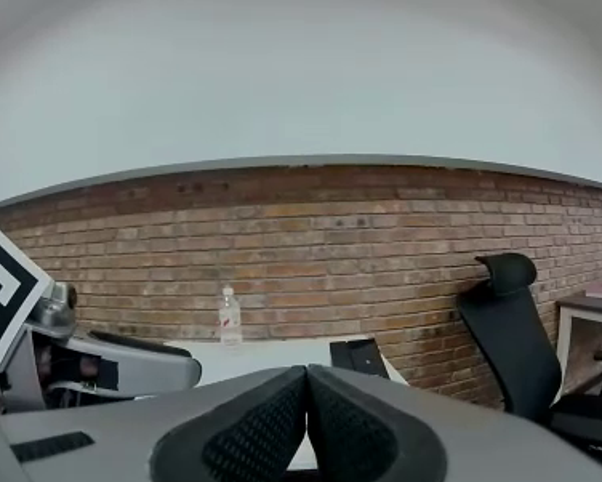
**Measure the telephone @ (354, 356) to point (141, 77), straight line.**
Around 1345 mm.

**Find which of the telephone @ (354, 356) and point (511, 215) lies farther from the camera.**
Point (511, 215), I'd say.

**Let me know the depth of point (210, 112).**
Around 845 mm.

